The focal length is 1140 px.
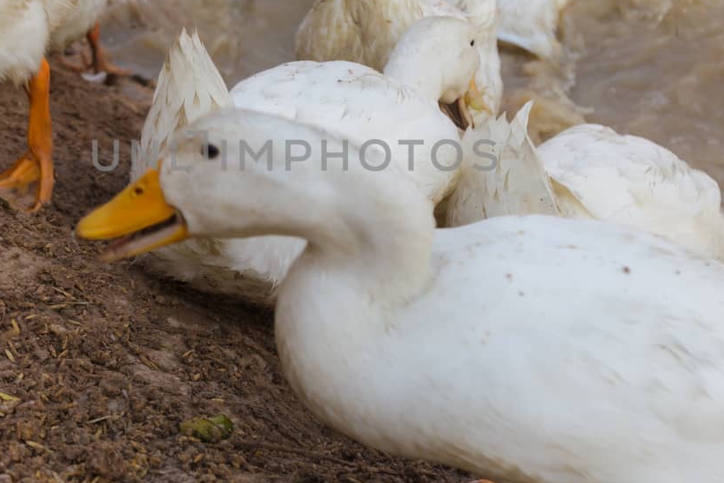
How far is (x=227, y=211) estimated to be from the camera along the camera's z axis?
257cm

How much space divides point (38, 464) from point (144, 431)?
334 mm

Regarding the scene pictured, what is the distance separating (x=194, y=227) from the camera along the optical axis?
2.66 metres

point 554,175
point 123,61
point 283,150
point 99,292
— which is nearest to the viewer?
point 283,150

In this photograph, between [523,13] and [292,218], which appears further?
[523,13]

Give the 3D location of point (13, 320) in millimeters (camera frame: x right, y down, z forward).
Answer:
(-981, 222, 3192)

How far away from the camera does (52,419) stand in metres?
2.83

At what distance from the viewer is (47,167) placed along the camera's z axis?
13.9 feet

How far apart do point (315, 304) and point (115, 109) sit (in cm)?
307

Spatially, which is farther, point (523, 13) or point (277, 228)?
point (523, 13)

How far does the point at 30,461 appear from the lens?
2637mm

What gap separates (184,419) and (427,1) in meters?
3.01

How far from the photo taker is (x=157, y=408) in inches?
119

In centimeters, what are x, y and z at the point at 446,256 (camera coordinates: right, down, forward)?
(20, 3, 274)

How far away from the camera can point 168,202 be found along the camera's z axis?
2627 millimetres

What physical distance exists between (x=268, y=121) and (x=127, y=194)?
1.42 ft

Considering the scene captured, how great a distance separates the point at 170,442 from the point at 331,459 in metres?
0.47

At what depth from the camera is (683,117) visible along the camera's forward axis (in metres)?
6.23

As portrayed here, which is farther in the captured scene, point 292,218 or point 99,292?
point 99,292

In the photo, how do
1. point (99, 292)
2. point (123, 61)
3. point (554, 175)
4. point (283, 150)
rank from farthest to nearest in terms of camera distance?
1. point (123, 61)
2. point (554, 175)
3. point (99, 292)
4. point (283, 150)

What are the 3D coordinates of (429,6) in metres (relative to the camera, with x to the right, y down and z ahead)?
(0.32, -1.11, 5.37)

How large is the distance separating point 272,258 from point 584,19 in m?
3.86

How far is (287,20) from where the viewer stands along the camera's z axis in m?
6.82
